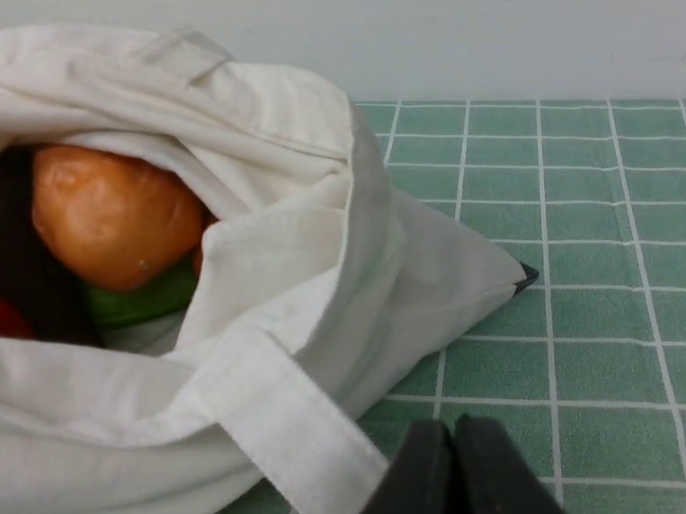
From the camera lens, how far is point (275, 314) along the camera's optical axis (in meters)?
0.254

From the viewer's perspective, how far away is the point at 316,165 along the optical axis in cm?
29.1

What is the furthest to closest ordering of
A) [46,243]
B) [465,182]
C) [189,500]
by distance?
1. [465,182]
2. [46,243]
3. [189,500]

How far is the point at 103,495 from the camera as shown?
0.254 metres

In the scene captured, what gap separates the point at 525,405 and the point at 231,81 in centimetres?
18.0

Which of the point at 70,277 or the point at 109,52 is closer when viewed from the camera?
the point at 109,52

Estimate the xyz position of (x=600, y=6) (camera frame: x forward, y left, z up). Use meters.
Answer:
(0.534, -0.171, 0.167)

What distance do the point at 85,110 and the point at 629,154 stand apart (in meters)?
0.349

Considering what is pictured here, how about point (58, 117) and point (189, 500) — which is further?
point (58, 117)

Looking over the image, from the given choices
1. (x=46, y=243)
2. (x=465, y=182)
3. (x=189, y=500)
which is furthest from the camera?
(x=465, y=182)

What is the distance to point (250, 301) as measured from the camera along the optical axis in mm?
267

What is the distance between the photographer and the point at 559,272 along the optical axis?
420mm

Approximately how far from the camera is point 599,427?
332 mm

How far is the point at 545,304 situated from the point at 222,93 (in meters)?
0.194

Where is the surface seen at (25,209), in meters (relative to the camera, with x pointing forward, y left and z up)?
(0.343, 0.126, 0.019)

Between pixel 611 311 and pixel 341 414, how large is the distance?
219mm

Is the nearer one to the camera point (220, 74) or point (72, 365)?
point (72, 365)

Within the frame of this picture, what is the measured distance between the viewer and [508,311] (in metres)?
0.399

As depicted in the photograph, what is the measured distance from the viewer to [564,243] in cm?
44.2

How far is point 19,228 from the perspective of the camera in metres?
0.341

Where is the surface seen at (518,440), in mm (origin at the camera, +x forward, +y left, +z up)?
(331, -72, -76)

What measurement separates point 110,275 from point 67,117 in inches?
2.45

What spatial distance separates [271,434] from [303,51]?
41.8cm
